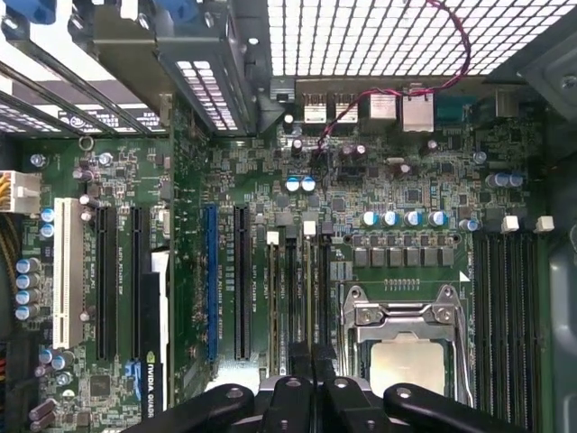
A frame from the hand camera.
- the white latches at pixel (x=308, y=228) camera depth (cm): 19.8
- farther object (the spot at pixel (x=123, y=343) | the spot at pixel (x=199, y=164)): spot at pixel (x=123, y=343)
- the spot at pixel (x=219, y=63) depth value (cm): 12.5
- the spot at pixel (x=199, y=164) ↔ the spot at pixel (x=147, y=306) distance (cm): 7.6
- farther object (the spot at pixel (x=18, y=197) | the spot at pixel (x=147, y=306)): spot at pixel (x=18, y=197)
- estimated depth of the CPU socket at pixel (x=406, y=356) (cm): 20.7
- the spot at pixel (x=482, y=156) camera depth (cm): 21.7
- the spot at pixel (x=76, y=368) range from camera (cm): 21.3
